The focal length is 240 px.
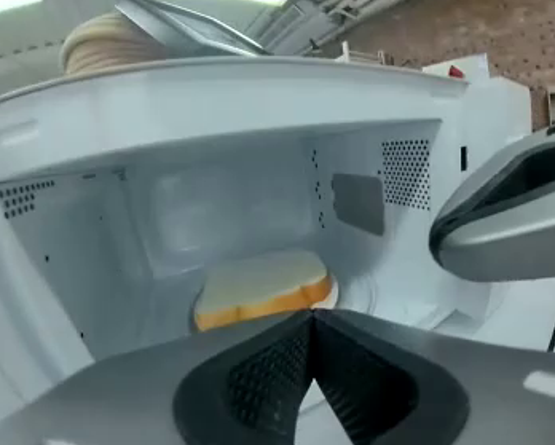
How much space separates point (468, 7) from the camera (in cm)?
120.9

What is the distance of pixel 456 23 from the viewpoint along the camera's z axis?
1.363 m

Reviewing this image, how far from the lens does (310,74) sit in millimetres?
131

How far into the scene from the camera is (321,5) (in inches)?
85.85

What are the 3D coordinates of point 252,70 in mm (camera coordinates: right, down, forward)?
(-16, -84, 121)

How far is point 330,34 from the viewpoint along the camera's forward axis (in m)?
2.581

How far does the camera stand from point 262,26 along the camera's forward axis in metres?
2.875

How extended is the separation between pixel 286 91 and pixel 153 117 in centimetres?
7.8

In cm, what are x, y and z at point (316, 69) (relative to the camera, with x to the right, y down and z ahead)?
(2.2, -9.6, 13.1)

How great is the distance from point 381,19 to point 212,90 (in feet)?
10.314

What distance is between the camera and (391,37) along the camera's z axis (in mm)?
1998

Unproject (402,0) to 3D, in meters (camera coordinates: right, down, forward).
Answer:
(1.247, -2.349, 1.704)

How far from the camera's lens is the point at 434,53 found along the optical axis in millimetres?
1669

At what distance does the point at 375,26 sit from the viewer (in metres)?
2.105
